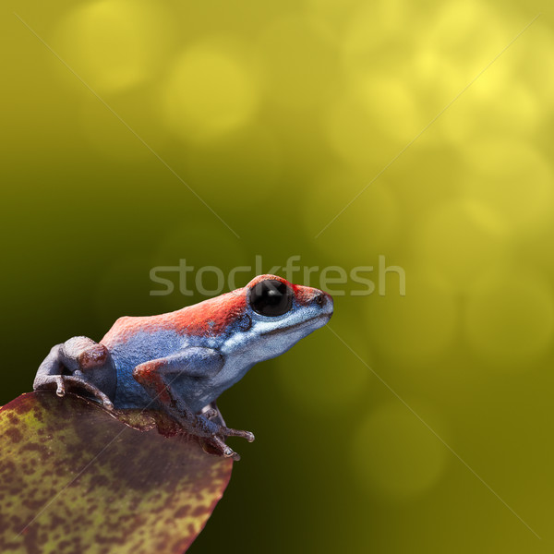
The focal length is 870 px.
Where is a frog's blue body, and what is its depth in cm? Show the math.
Pixel: (189, 353)
Edges: (34, 386), (331, 311)
Span in the image = √((331 - 34)² + (386 - 311)²) = 306 px
Real span ≈ 2.1 cm
Depth = focal length · real span / span in the image = 870 · 2.1 / 306 = 6.0 cm
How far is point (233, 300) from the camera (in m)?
0.060
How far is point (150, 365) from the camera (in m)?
0.058
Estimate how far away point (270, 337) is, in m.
0.060
